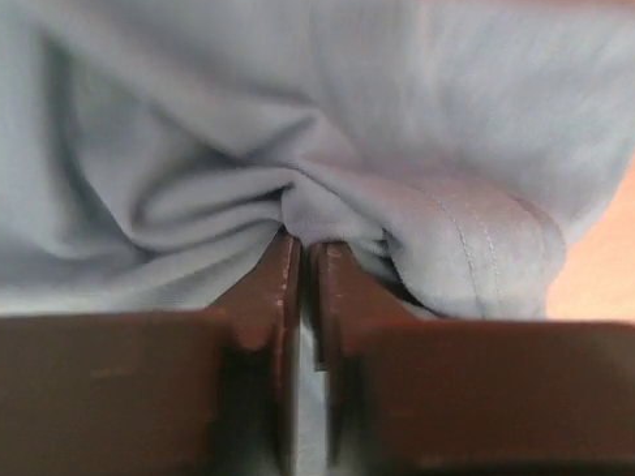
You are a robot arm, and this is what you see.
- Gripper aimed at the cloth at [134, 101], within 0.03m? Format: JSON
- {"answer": false}
